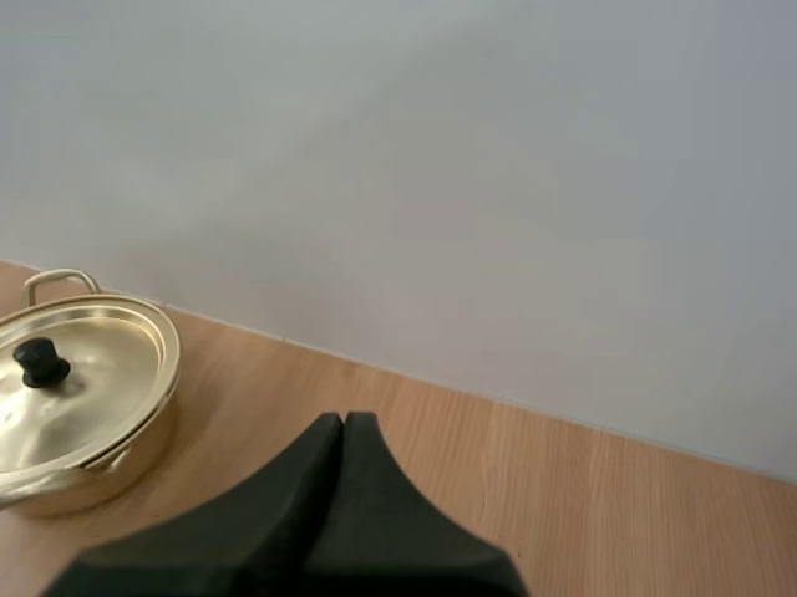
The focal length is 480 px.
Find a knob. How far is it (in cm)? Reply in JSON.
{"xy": [37, 357], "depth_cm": 31.0}
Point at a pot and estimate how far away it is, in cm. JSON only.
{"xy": [90, 361], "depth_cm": 34.0}
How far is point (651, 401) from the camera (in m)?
0.36
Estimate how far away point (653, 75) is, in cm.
23.1
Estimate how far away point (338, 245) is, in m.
0.37
